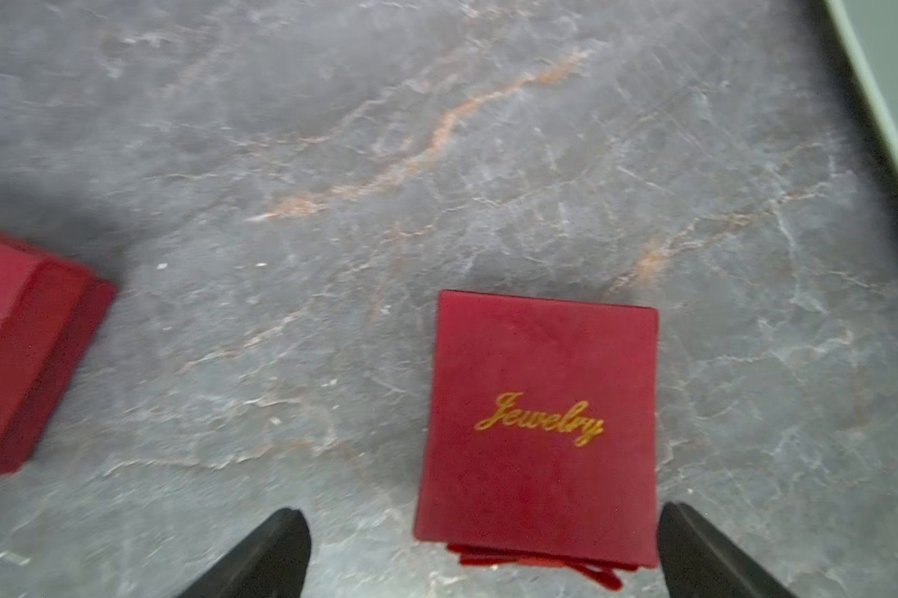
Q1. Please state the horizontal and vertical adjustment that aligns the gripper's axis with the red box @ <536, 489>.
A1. Right: 1.8 centimeters; down: 2.3 centimeters.

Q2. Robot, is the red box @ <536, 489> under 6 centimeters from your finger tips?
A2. Yes.

